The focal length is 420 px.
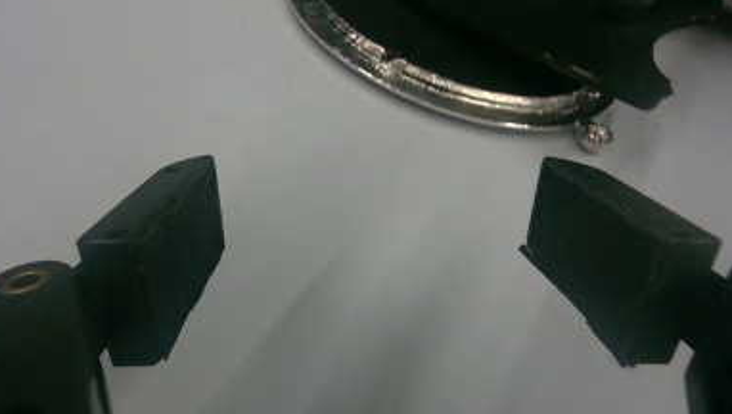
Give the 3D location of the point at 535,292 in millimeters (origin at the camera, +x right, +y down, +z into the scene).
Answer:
(56, 28, 140)

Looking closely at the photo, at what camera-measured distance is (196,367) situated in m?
0.115

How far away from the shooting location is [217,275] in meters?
0.130

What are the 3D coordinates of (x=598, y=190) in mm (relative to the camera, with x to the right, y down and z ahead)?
(46, -3, 84)

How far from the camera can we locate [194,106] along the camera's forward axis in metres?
0.166

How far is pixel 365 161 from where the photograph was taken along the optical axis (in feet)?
0.526

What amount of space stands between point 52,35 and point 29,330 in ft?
0.603

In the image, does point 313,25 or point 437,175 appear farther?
point 313,25

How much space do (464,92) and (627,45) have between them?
8.3cm

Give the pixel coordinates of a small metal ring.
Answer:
(594,137)

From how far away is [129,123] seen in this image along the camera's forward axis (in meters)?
0.157

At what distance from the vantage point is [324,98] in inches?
6.94

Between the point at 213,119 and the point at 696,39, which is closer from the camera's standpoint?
the point at 213,119

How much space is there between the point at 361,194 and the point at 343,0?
106 millimetres

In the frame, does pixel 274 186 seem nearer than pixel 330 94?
Yes

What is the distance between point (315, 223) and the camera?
5.67 inches

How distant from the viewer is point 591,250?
83mm

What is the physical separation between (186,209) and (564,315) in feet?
0.391
